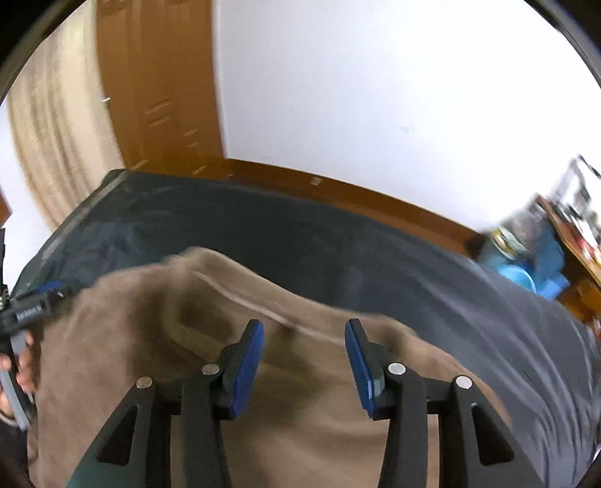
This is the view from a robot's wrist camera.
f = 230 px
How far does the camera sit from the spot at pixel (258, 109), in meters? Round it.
1.17 m
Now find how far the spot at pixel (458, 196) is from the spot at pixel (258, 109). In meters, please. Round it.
1.28 m
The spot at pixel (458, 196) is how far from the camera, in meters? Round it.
1.06 m
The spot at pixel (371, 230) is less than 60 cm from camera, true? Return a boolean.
true
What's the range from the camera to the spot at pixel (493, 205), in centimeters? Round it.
97 cm
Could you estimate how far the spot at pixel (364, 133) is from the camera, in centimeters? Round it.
106 cm
